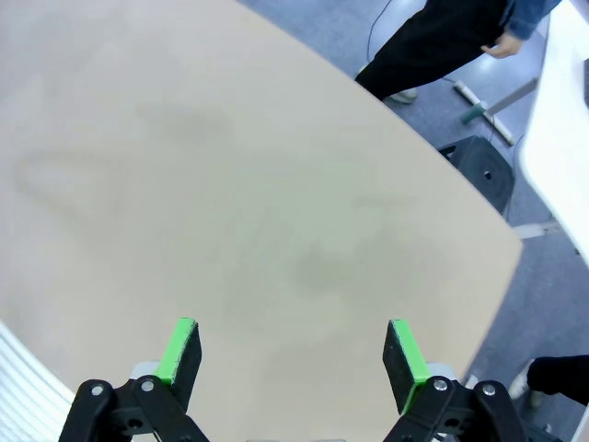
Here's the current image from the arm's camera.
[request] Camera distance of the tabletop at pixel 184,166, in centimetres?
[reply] Around 39.9 cm.
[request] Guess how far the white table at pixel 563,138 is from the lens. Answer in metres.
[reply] 0.598 m from the camera.
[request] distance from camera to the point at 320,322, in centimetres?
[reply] About 40.8 cm from the camera.
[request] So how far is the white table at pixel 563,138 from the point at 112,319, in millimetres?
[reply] It's about 966 mm.
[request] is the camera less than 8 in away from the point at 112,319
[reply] No.
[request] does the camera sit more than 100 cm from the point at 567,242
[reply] Yes.
